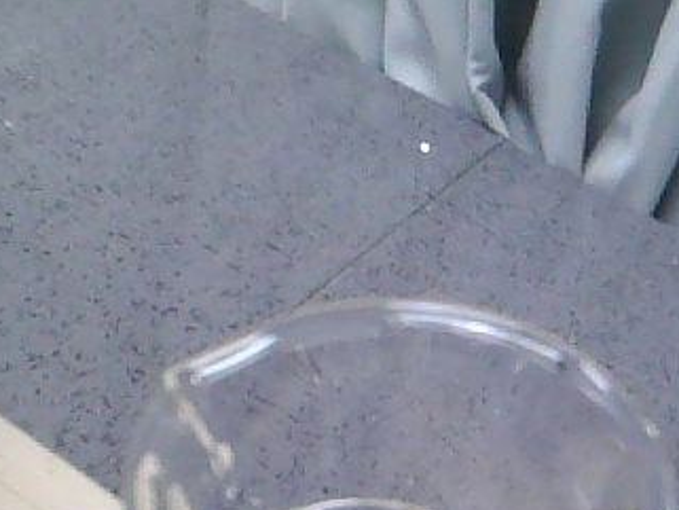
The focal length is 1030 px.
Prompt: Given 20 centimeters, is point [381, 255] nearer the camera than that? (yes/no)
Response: no

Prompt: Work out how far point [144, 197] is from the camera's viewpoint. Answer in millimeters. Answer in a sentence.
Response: In this image, the depth of point [144, 197] is roughly 432 millimeters.

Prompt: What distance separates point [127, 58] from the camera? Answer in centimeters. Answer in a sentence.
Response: The distance from the camera to point [127, 58] is 52.2 centimeters.

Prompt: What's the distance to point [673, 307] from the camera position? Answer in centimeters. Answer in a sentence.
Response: From the viewpoint of this photo, point [673, 307] is 45.7 centimeters away.

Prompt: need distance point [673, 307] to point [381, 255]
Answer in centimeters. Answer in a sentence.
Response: Point [381, 255] lies at a distance from point [673, 307] of about 13.5 centimeters.

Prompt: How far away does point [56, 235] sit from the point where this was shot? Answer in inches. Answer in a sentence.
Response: Point [56, 235] sits 15.7 inches from the camera.

